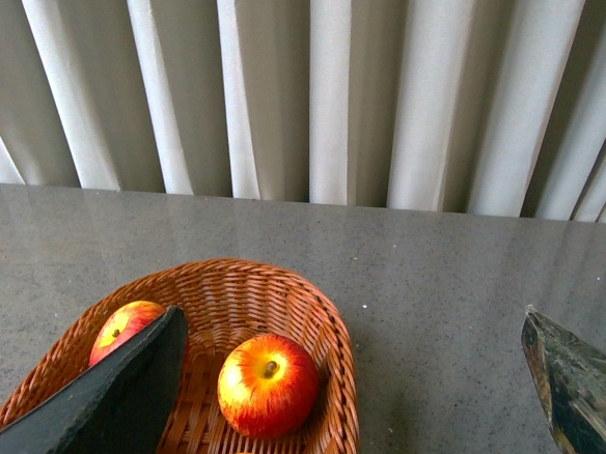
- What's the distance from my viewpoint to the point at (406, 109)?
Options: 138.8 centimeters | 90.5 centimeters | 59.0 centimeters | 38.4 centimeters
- 59.0 centimeters
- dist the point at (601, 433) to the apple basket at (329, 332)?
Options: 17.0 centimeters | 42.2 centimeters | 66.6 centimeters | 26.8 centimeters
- 26.8 centimeters
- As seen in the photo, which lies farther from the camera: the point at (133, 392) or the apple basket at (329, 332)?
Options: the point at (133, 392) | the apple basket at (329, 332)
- the apple basket at (329, 332)
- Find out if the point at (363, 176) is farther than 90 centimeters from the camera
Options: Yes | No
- No
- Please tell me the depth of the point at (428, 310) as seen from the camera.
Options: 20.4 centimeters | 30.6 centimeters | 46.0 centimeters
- 46.0 centimeters
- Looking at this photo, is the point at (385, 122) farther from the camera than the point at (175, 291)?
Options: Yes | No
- Yes
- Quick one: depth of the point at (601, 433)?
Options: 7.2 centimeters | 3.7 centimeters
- 7.2 centimeters
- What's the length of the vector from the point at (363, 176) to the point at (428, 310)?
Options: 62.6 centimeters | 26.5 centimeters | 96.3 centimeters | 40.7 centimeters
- 26.5 centimeters
